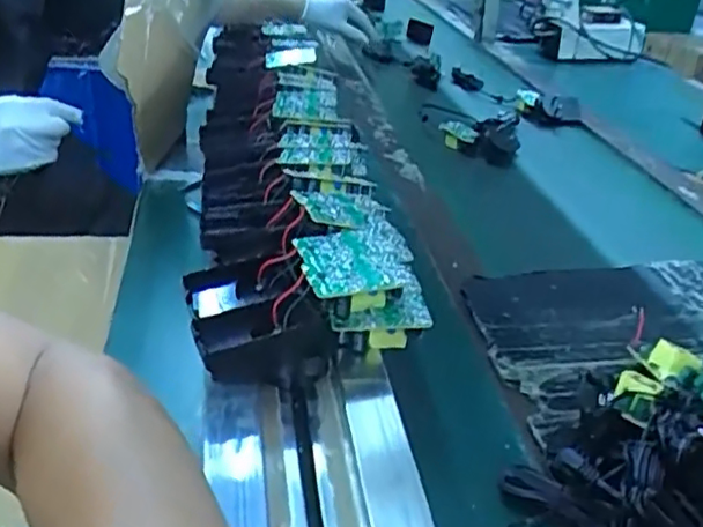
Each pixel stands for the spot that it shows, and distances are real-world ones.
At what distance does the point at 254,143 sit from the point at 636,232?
568mm

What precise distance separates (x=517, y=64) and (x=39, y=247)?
101.3cm

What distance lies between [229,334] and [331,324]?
0.212ft

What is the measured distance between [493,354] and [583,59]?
38.42 inches

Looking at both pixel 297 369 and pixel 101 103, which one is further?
pixel 101 103

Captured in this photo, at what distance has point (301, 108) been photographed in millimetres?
742

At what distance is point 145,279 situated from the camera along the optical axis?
754 millimetres

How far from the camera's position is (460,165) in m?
1.033

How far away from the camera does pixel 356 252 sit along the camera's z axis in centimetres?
47.0

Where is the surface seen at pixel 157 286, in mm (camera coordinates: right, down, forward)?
(-202, 24, 743)

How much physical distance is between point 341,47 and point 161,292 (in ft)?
2.659

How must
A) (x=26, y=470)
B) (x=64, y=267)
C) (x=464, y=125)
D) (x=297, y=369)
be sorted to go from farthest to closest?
(x=464, y=125), (x=64, y=267), (x=297, y=369), (x=26, y=470)

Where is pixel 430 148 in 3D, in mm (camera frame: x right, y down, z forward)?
(119, -172, 1067)

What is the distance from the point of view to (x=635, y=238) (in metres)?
0.977

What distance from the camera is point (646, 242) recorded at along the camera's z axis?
0.978 m

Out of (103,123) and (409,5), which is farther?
(409,5)

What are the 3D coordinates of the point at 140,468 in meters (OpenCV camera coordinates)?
(-0.081, 0.079, 0.272)

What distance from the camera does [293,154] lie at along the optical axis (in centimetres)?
62.6

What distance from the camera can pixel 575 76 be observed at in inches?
56.25

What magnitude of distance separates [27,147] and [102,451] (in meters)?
0.630

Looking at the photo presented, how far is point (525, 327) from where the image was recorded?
602 mm

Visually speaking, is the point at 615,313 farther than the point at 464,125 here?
No

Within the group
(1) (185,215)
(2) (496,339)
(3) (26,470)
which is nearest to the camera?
(3) (26,470)
